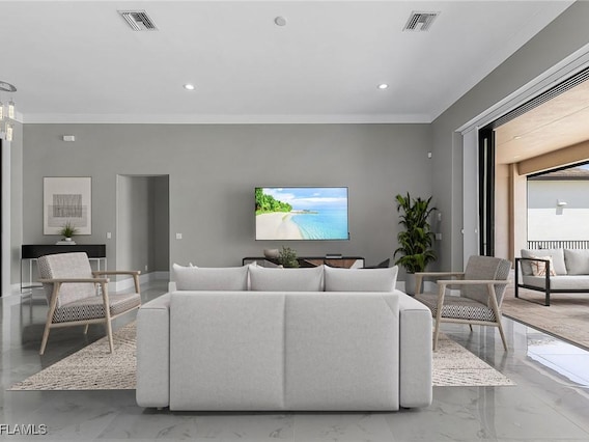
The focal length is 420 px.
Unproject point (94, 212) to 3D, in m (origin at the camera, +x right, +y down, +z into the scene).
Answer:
(-3.43, -0.15, 7.40)

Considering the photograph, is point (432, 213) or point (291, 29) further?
point (432, 213)

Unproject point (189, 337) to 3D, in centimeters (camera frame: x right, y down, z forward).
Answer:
(-58, 65, 237)

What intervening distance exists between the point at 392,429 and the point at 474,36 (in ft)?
12.6

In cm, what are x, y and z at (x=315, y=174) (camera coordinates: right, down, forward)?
(37, -79, 729)

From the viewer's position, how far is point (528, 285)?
20.8 ft

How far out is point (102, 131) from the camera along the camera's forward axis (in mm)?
7395

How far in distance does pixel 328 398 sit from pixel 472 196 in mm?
4666

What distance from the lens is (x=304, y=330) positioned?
2359 millimetres

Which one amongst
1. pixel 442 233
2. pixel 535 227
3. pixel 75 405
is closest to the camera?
pixel 75 405

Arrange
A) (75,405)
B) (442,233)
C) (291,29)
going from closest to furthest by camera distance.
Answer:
(75,405)
(291,29)
(442,233)

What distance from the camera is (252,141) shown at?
732 cm

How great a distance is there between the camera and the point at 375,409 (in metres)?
2.34

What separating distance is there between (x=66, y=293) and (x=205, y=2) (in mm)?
2854

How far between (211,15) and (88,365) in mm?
3168

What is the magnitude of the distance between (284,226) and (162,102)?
2739 millimetres

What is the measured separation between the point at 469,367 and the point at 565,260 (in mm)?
4639

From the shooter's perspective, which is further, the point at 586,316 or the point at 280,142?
the point at 280,142

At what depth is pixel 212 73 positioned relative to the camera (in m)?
5.38

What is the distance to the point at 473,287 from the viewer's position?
155 inches

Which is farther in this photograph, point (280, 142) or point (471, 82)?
point (280, 142)

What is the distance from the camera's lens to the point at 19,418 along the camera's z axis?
7.78ft

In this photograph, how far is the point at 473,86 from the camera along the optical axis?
545cm
